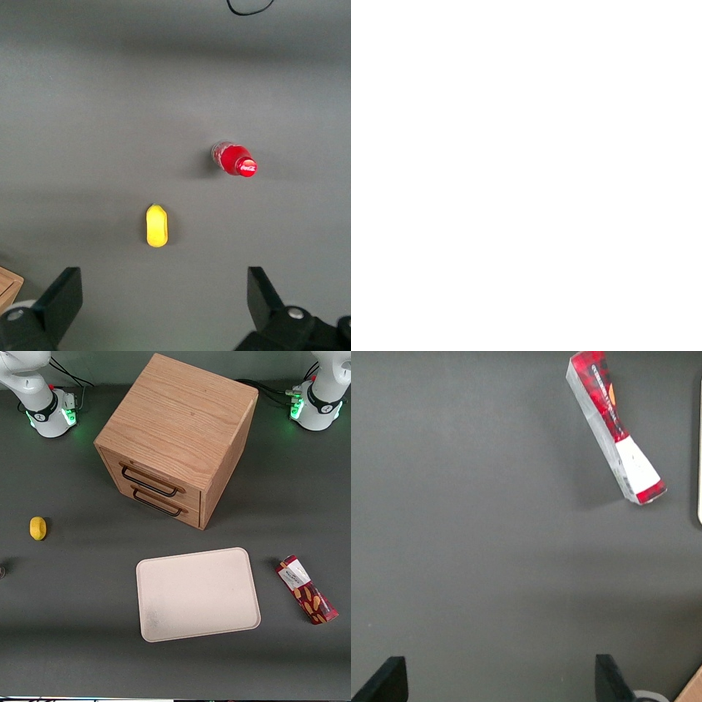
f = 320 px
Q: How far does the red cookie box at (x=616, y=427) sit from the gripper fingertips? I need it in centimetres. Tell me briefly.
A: 35.1 cm in a straight line.
